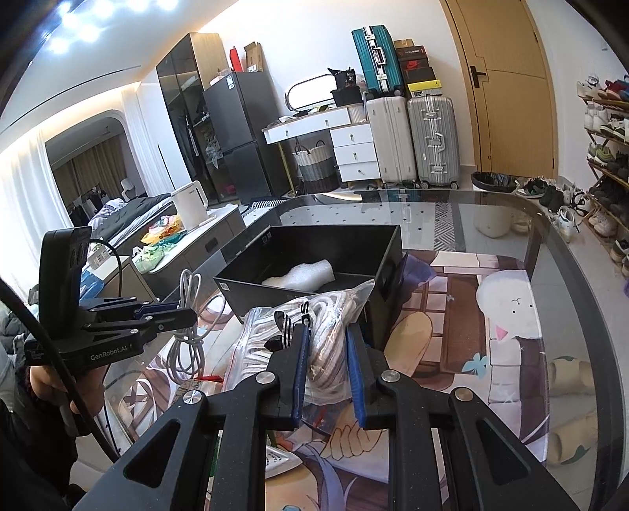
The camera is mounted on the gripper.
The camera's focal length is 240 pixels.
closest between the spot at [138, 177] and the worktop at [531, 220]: The worktop at [531, 220]
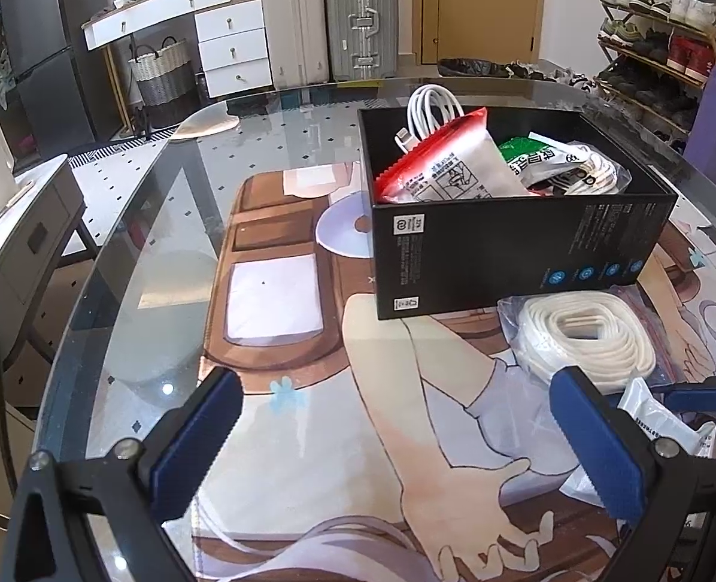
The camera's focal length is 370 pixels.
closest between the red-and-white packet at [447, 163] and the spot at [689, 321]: The red-and-white packet at [447, 163]
